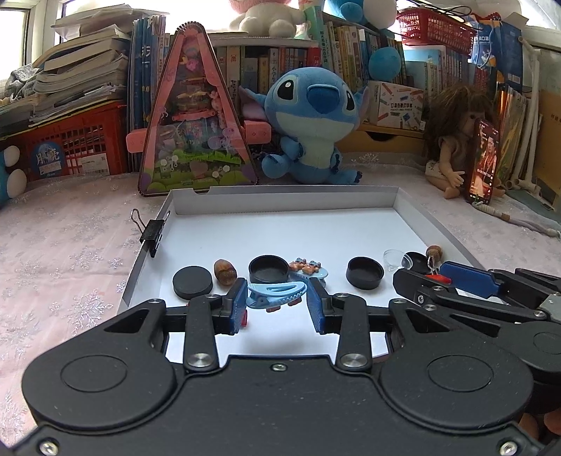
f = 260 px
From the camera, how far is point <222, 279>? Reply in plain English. Looking through the camera, point <222, 279> is about 20.5 cm away.
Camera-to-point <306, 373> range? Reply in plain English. The camera's distance to point <306, 373> comes out to 5.6 cm.
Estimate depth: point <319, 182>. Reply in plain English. Point <319, 182> is at a depth of 39.9 cm.
